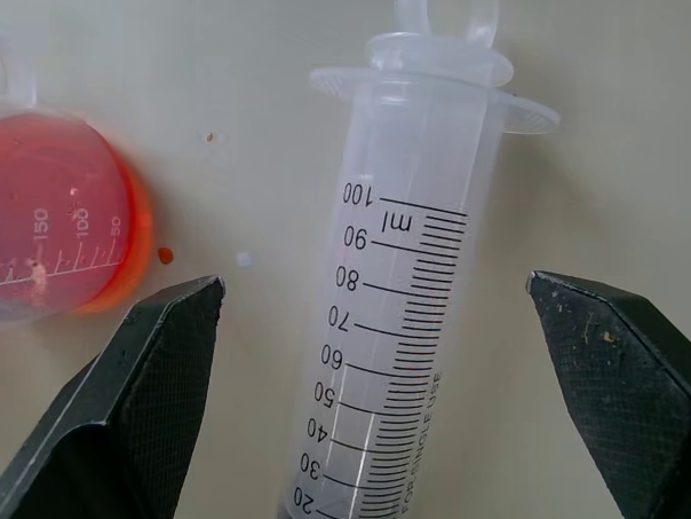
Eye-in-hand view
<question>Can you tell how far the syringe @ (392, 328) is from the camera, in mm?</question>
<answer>111 mm, roughly.</answer>
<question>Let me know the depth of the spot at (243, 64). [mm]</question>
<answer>I'd estimate 141 mm.</answer>
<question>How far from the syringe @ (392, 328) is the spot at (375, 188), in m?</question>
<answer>Looks like 0.034 m.</answer>
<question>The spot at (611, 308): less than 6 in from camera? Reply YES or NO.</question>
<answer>YES</answer>
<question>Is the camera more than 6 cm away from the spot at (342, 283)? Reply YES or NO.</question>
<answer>YES</answer>
